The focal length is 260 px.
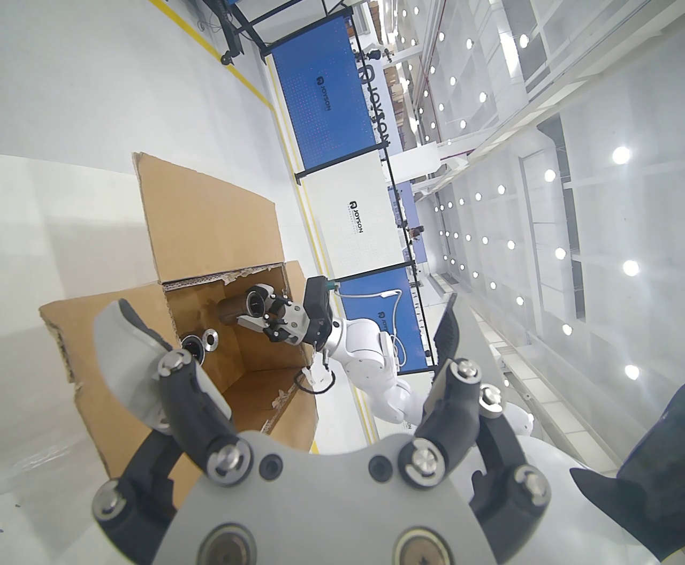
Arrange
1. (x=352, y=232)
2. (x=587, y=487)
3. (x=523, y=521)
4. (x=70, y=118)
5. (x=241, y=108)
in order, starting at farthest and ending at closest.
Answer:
(x=352, y=232) > (x=241, y=108) > (x=70, y=118) > (x=587, y=487) > (x=523, y=521)

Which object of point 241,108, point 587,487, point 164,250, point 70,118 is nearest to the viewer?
point 164,250

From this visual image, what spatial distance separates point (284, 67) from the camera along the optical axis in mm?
2892

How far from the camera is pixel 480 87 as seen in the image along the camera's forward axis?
16.013 ft

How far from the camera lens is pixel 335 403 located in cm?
291.0

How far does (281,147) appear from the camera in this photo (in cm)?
296.2

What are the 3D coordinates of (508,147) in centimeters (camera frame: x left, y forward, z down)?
(-370.4, 502.3, -286.0)

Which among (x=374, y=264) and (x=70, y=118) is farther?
(x=374, y=264)

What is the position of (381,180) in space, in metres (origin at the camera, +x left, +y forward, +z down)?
(-0.614, 2.876, -1.206)

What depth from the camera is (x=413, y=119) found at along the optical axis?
6.548 m

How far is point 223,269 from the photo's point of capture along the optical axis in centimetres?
32.3

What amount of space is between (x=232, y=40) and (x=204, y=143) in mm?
1171

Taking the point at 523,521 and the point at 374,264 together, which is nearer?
the point at 523,521

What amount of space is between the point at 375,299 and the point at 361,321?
2825mm

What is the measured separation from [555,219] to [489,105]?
2.566 meters

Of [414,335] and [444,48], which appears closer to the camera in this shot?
[414,335]

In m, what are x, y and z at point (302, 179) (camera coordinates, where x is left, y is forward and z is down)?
(0.304, 3.122, -1.320)

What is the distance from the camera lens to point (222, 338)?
52.3cm

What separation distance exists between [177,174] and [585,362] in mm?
6389

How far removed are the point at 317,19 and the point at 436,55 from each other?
196.54 inches

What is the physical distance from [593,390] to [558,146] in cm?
411.5

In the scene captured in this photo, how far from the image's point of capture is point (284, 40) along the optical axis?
2810 mm

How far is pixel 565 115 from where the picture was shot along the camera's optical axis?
3.692 m
